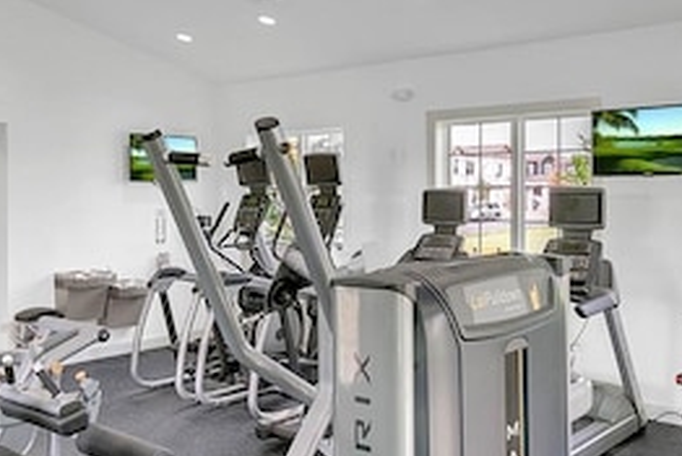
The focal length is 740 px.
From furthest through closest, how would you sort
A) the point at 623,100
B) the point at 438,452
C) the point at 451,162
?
the point at 451,162
the point at 623,100
the point at 438,452

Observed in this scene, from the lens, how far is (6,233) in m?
6.39

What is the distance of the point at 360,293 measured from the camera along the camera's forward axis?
1.24 m

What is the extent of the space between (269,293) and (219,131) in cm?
371

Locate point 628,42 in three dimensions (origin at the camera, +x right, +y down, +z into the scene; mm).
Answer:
(2003, -1291, 5047)

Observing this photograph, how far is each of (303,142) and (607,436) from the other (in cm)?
399

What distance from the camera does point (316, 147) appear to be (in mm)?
7120

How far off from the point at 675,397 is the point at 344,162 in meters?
3.38

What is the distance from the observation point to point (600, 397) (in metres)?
4.89

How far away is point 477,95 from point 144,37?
10.4ft

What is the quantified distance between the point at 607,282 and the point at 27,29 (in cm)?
519

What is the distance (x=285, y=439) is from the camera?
181 inches

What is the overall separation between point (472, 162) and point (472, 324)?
4.95 m

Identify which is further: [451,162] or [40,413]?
[451,162]

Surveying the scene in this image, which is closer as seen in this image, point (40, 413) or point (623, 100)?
point (40, 413)

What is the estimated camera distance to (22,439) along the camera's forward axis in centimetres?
318

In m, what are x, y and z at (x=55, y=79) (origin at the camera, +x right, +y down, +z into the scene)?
(-2.54, -1.34, 6.65)

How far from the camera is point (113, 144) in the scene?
7113mm

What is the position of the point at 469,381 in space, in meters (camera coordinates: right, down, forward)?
(0.22, 0.26, 1.29)

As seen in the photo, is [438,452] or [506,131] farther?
[506,131]

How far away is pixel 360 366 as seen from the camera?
1239 millimetres

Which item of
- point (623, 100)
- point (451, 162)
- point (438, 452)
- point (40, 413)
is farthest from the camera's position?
point (451, 162)

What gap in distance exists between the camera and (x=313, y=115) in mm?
7049
